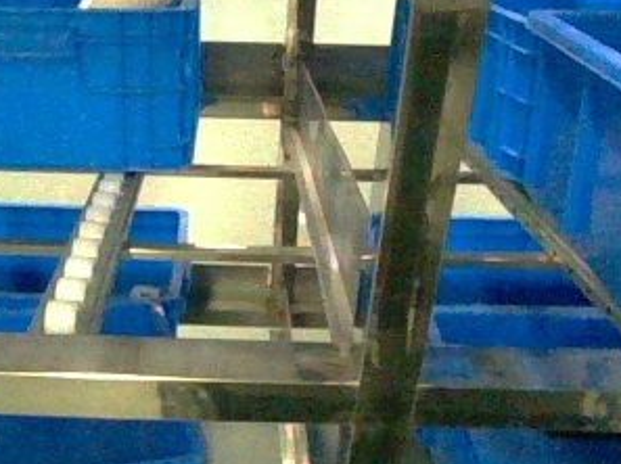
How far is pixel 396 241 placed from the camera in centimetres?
48.2

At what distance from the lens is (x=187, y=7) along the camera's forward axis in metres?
0.791

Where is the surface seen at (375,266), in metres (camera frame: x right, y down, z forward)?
(0.036, 0.019, 0.497)

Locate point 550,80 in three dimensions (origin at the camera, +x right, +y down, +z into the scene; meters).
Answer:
(0.213, -0.138, 0.766)

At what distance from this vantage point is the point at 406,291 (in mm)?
503

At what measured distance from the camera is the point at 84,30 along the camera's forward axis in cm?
76.3

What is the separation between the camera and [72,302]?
0.605 m

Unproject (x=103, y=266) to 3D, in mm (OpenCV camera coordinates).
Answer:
(-173, 28, 689)

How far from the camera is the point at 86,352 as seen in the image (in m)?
0.555

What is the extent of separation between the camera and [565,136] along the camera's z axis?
736 millimetres

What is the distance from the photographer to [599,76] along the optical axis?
2.143ft

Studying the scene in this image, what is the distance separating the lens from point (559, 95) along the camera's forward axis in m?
0.752
